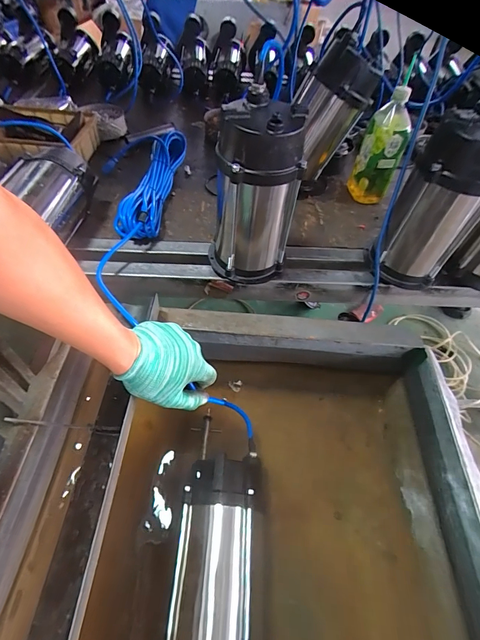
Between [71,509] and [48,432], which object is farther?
[48,432]

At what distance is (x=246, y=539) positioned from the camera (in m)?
0.452

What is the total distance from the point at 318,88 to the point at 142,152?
1.480ft

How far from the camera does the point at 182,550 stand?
453 millimetres

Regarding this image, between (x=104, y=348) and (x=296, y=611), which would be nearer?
(x=104, y=348)

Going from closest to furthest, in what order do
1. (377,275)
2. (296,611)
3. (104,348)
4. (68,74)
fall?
(104,348), (296,611), (377,275), (68,74)

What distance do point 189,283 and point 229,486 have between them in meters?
0.337

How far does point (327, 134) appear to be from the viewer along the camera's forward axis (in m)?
0.684

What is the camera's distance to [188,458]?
0.540 m

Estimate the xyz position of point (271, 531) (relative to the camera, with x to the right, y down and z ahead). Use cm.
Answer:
(5.0, 33.9, 53.9)

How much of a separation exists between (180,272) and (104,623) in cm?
50.5

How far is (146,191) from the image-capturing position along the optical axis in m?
0.664

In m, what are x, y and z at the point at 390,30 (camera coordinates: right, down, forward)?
(0.470, -0.904, 1.049)

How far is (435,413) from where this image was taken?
1.583 ft

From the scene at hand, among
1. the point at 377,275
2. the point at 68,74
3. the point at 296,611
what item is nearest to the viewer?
the point at 296,611

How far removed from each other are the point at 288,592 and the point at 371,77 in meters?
0.856

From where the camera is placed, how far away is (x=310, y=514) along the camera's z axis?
0.552 meters

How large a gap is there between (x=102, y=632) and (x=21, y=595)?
0.112 metres

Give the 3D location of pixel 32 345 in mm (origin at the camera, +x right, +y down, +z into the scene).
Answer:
(-828, 102, 1340)

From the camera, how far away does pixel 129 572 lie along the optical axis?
0.452 meters

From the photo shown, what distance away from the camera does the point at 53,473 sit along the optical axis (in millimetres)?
493

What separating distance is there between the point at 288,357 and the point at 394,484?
271mm

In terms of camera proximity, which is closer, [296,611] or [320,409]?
[296,611]
